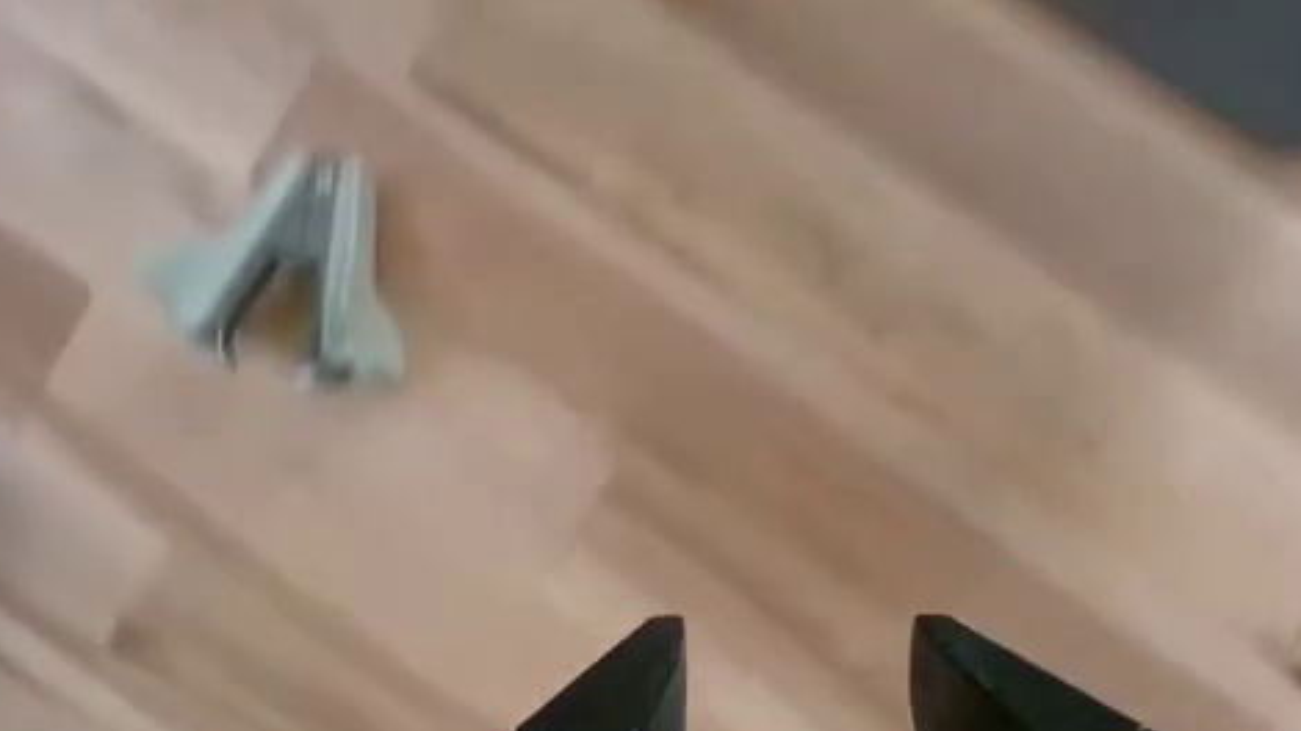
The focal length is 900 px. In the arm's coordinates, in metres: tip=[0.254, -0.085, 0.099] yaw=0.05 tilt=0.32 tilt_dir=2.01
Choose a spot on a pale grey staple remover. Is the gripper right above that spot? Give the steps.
Pale grey staple remover: at (305, 231)
Spot straight below the gripper: (828, 540)
Offset right in the picture ≈ -0.133 m
Offset up in the picture ≈ 0.079 m
Picture right, in the arm's axes = (cos(yaw), sin(yaw)) = (cos(0.05), sin(0.05)) = (0.999, 0.050)
Picture up, in the arm's axes = (-sin(yaw), cos(yaw)) = (-0.050, 0.999)
Move = offset right × picture right + offset up × picture up = -0.133 × (0.999, 0.050) + 0.079 × (-0.050, 0.999) = (-0.137, 0.072) m
Goal = tip + move = (0.254, -0.085) + (-0.137, 0.072) = (0.117, -0.013) m
Distance to move = √((-0.137)² + 0.072²) = 0.155 m
Lined up (within 0.02 m)? 0.155 ≥ 0.02, so no
